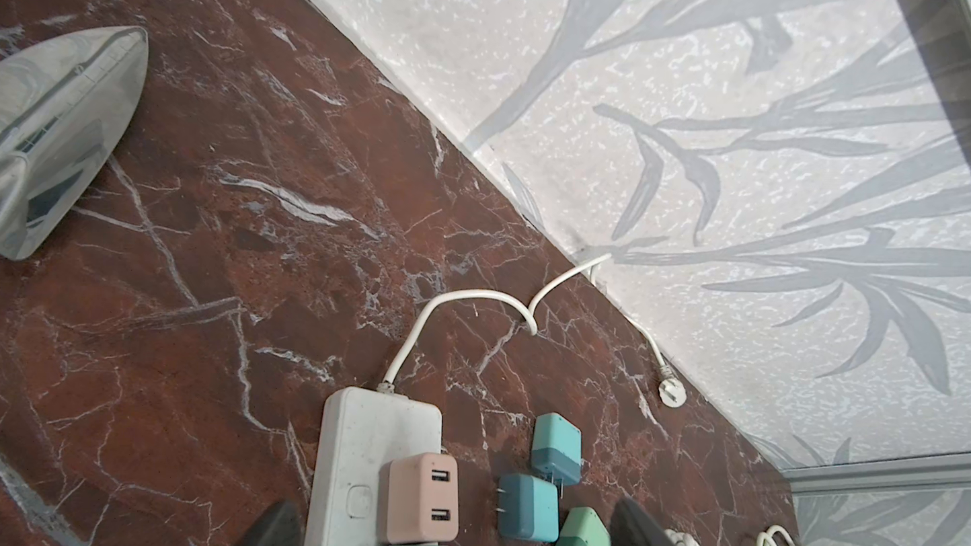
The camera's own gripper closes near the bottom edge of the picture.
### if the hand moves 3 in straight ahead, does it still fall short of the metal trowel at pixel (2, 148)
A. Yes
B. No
A

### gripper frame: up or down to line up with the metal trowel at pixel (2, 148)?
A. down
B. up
B

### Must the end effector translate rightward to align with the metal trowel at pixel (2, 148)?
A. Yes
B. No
B

